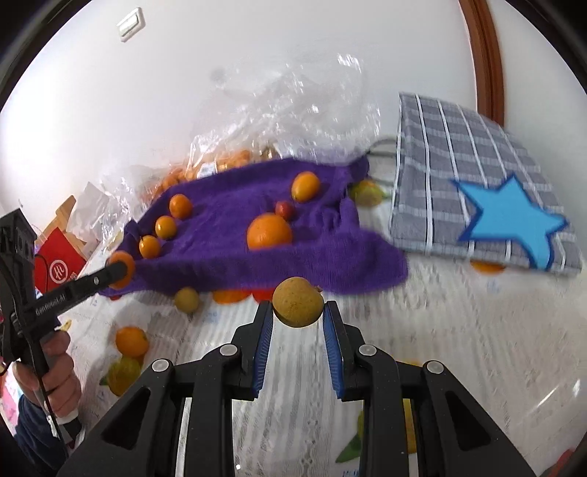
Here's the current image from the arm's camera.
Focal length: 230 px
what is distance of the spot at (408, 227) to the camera 17.9 centimeters
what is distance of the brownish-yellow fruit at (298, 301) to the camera 11.0 centimeters
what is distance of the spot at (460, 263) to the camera 16.0 centimeters
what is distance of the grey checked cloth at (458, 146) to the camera 23.2 centimeters
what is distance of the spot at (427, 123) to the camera 26.0 centimeters
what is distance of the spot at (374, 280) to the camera 16.7 centimeters
